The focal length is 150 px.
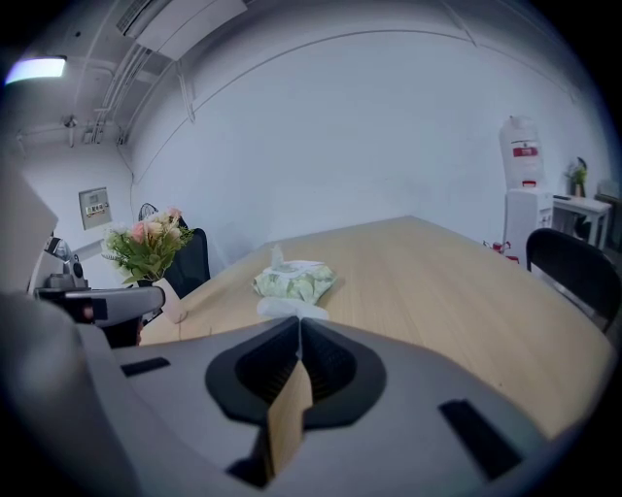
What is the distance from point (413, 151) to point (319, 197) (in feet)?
2.037

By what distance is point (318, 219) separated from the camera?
91.5 cm

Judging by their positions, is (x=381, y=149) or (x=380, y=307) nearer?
(x=380, y=307)

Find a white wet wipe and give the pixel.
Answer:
(289, 309)

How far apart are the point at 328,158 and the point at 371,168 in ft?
0.846

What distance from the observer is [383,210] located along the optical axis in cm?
78.9

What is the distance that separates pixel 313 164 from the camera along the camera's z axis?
31.79 inches

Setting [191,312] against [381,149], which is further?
[381,149]

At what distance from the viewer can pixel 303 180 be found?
2.805ft

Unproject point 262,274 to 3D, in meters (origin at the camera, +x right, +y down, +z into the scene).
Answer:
(-0.099, 0.061, 0.325)

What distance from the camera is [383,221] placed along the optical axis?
0.754 meters

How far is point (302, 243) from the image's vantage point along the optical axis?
765mm

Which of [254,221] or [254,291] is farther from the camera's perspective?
[254,221]

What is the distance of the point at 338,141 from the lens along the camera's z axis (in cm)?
72.4

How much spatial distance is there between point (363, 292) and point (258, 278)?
23.5 cm

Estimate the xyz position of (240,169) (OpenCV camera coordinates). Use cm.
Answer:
(-47.3, -56.5, 93.2)

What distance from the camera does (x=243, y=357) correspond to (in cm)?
6.2

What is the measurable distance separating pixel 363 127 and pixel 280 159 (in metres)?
0.537
